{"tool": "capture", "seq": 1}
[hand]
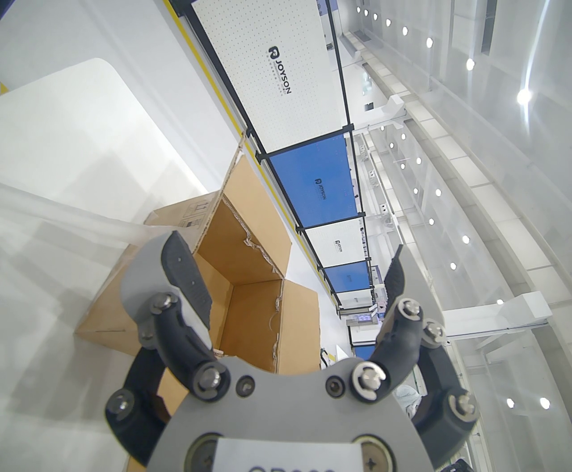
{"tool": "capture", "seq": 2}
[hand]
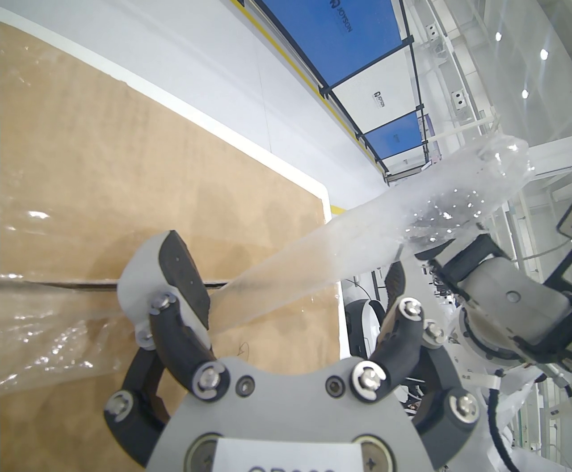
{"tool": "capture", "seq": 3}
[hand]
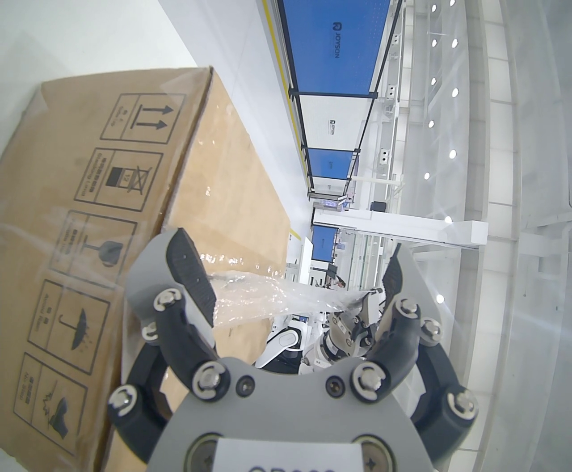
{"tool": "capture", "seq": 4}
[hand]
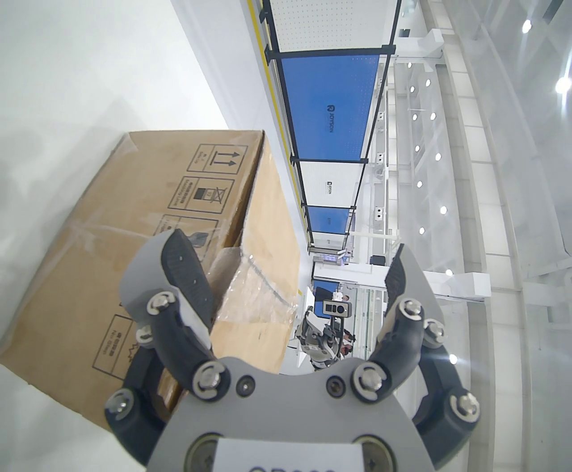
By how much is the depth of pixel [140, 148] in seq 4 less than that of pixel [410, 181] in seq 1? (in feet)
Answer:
21.1 feet
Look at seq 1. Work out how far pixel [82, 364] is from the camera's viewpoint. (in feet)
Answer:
0.9 feet
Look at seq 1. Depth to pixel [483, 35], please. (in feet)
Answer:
11.6 feet
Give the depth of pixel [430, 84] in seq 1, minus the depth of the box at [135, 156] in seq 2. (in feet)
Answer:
17.6 feet
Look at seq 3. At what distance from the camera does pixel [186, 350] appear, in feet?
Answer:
0.2 feet
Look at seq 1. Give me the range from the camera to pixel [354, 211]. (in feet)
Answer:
11.1 feet
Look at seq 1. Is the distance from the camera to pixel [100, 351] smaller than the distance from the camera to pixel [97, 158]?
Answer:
Yes
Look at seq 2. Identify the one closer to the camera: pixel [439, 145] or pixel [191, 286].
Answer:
Pixel [191, 286]
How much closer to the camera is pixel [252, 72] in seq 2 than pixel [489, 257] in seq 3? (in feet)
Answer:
8.0 feet
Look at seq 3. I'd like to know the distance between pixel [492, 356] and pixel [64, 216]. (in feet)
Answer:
20.0 feet
